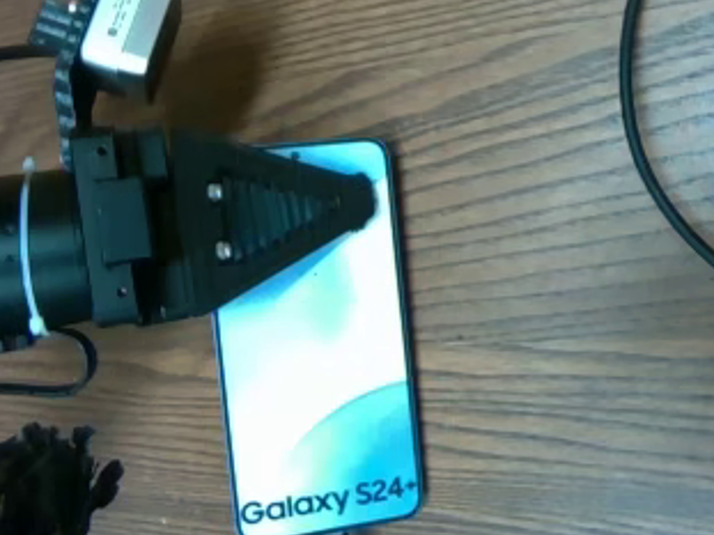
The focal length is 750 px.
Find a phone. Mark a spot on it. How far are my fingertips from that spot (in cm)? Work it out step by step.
Where the fingertips would meet: pixel (451, 472), depth ≈ 9.5 cm
Phone: pixel (313, 359), depth ≈ 31.8 cm
Forward = object depth - fingertip depth = 31.8 - 9.5 = 22.3 cm
Right of the fingertips ≈ -5.9 cm
Down from the fingertips ≈ 3.4 cm
Total distance = sqrt(forward^2 + right^2 + down^2) = sqrt(22.3^2 + (-5.9)^2 + 3.4^2) = 23.3 cm
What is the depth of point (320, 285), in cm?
31.8
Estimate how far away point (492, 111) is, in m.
0.30
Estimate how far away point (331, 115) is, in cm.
33.2
